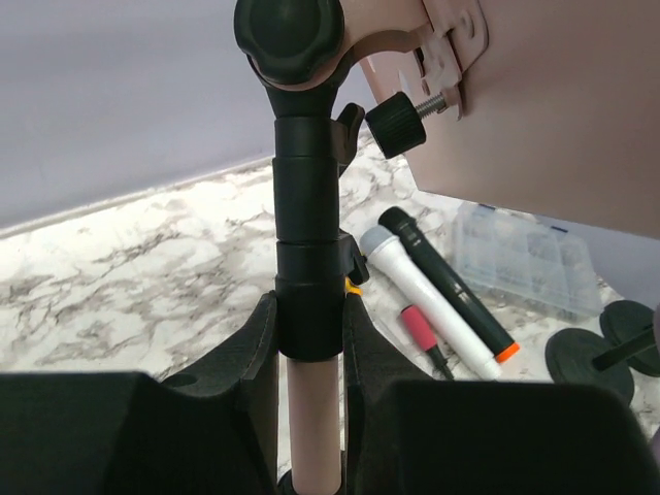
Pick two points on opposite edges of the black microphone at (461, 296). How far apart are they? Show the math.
True size ≈ 23.7 cm
Opposite edges: (387, 210), (512, 355)
Size in the image = sqrt((512 - 387)^2 + (355 - 210)^2) = 191 px
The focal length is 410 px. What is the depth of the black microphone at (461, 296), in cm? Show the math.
Depth = focal length * true size / size in the image = 410 * 23.7 / 191 = 50.9 cm
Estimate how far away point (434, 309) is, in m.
0.49
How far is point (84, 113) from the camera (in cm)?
42.6
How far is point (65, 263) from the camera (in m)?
0.45
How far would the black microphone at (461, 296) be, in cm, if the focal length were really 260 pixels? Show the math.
Depth = focal length * true size / size in the image = 260 * 23.7 / 191 = 32.3 cm
